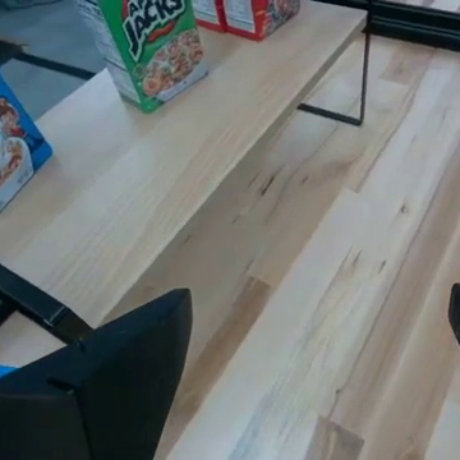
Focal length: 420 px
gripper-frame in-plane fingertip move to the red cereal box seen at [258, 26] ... left 3 cm / up 11 cm
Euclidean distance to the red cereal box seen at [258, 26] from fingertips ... 35 cm
